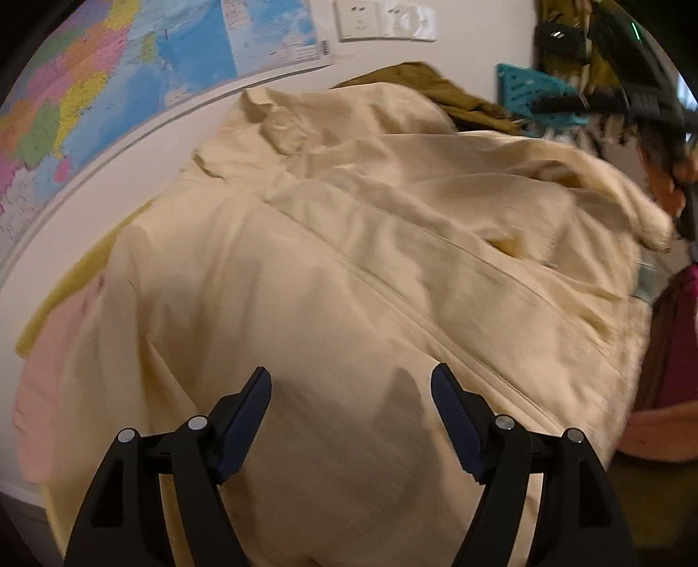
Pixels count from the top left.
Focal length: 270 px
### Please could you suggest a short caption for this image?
Gripper facing rumpled cloth

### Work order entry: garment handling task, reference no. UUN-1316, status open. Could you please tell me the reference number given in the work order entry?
The reference number is UUN-1316.

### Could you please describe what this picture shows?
A large piece of cream fabric, which looks like a garment, is spread out in front of a dark two-fingered gripper, with a colourful map on the white wall behind and another dark gripper held by a hand at the upper right.

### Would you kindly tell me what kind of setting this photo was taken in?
A cluttered indoor room

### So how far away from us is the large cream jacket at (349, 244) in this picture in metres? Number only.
0.203

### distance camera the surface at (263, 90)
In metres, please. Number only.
0.266

